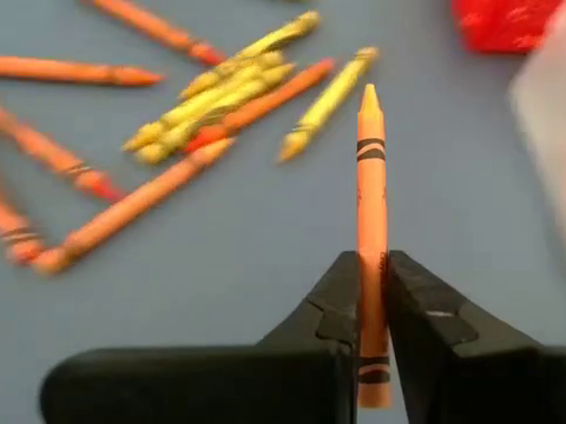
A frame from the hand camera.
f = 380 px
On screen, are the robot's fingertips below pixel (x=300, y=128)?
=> yes
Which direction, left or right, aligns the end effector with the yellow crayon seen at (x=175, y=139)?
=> left
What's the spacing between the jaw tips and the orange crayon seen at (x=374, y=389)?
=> 0.030 metres
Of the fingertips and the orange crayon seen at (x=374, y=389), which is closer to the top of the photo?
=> the fingertips
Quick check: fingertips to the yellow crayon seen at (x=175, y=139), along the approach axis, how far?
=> 0.081 metres
